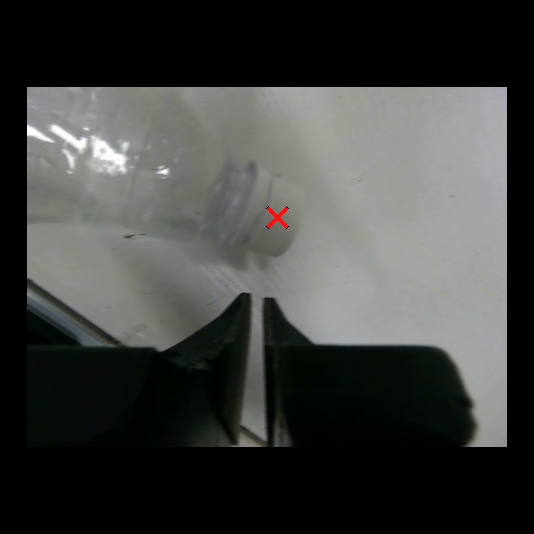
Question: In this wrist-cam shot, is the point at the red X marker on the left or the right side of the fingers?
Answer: right

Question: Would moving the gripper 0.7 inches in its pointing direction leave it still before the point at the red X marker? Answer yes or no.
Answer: yes

